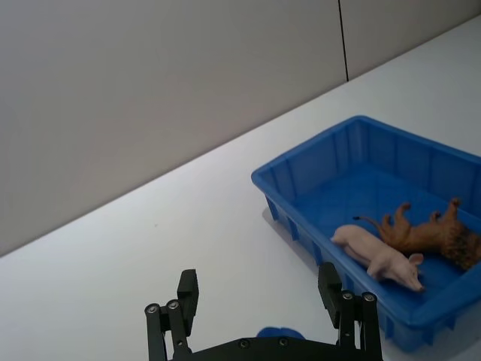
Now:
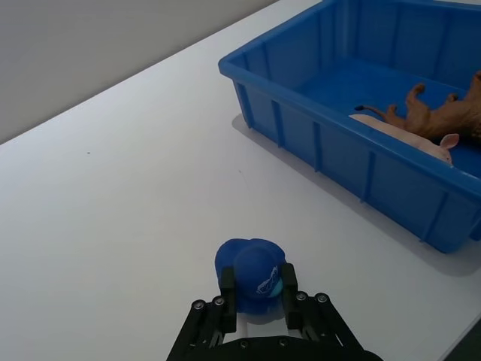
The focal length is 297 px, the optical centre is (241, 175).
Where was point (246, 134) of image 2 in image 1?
[271, 224]
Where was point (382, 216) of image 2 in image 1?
hidden
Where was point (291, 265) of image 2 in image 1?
hidden
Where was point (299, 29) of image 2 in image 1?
[317, 147]
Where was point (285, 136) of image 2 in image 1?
[298, 235]
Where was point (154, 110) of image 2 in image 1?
[205, 194]
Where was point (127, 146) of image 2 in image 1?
[182, 224]
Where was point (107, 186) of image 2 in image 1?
[165, 256]
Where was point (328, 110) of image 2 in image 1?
[317, 231]
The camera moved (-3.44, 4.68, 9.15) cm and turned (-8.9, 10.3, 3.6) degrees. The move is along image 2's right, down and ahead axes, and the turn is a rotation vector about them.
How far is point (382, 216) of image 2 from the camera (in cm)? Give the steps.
Same point in image 1: hidden, so can't triangulate
Depth ~ 20.9 cm
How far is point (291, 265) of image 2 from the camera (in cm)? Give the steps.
Same point in image 1: hidden, so can't triangulate
Depth ~ 17.1 cm
